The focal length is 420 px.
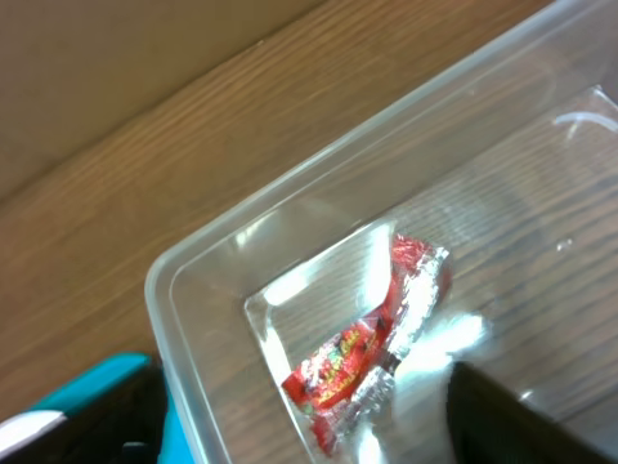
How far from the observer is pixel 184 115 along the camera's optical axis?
38.1 cm

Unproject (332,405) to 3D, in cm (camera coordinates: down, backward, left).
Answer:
(10.6, -25.5, -1.5)

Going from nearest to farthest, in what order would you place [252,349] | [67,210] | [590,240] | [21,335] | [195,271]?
[195,271], [590,240], [252,349], [21,335], [67,210]

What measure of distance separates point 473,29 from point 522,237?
174 mm

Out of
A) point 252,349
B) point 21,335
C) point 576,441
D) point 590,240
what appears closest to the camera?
point 576,441

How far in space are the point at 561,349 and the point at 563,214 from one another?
3.32 inches

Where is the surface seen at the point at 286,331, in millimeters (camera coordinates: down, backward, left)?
(70, -295, 16)

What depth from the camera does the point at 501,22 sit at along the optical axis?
0.324 metres

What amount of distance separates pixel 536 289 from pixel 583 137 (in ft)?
0.355

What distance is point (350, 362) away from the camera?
0.849 feet

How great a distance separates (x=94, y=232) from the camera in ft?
1.217

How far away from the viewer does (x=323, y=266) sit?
30.0cm

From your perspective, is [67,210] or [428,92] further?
[67,210]

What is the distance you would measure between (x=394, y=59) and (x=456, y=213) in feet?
0.464

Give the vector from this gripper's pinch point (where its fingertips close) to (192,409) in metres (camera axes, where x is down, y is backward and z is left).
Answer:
(0.048, -0.099, 0.053)

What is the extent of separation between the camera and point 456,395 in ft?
0.289

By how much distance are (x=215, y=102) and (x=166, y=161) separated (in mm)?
69

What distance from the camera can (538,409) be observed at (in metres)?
0.241

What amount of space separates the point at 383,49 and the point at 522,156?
5.65 inches

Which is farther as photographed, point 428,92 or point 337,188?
point 337,188

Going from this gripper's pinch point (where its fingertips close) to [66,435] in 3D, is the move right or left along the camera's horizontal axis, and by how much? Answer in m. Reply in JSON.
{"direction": "left", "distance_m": 0.035}

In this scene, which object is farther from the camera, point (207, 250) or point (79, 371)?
point (79, 371)

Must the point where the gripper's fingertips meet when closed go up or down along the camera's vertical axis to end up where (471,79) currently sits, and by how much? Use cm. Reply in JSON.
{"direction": "up", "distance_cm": 11.5}

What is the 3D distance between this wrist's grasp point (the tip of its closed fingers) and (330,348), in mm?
177

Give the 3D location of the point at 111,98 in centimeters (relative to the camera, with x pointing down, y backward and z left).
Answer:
(-11.8, -36.7, 17.6)

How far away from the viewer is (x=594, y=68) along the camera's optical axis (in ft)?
0.865

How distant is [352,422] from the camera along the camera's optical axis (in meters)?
0.258
